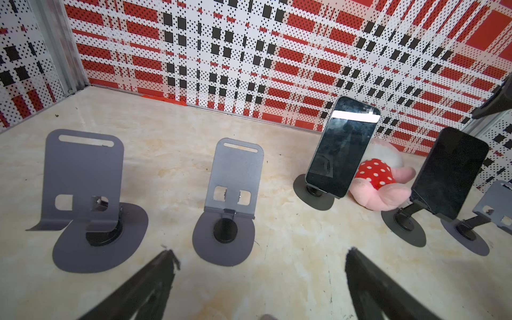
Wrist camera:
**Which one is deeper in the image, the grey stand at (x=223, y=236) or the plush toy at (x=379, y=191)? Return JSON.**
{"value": "plush toy"}

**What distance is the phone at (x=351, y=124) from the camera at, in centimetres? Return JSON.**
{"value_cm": 28.8}

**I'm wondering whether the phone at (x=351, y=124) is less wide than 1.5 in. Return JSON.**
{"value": false}

